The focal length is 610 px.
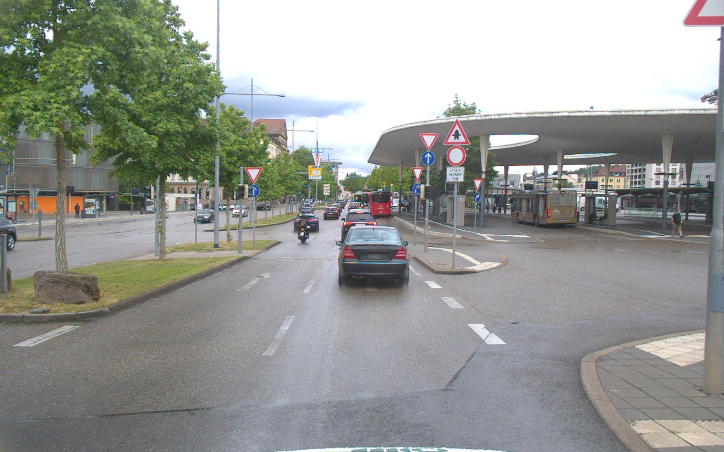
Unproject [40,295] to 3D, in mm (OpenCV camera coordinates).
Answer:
(-6123, 1295, 11371)

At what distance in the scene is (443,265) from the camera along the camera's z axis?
1911 centimetres

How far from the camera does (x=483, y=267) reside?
62.8 feet

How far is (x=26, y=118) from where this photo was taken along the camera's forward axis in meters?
10.3

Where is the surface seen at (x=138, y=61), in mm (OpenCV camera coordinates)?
(-4392, -2927, 11658)

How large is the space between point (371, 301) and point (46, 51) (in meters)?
7.28

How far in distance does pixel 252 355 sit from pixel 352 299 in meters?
4.99

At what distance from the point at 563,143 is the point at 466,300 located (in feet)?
156

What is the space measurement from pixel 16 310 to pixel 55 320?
1.08 metres

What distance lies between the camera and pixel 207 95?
19.9m

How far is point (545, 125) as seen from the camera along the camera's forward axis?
142 feet

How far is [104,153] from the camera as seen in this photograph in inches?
745

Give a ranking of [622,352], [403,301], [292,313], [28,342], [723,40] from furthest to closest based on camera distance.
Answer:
[403,301] → [292,313] → [28,342] → [622,352] → [723,40]

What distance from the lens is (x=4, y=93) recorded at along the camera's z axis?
10959mm

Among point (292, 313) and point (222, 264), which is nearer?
point (292, 313)

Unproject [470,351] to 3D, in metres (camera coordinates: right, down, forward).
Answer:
(1.26, 1.52, 7.51)

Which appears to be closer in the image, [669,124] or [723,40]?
[723,40]

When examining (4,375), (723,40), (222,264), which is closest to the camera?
(723,40)

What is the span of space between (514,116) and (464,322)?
34.9 m

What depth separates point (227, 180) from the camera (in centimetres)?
3098

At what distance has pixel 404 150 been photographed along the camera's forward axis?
66.4m

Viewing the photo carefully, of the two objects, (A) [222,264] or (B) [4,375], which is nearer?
(B) [4,375]

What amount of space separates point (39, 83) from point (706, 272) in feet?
61.2
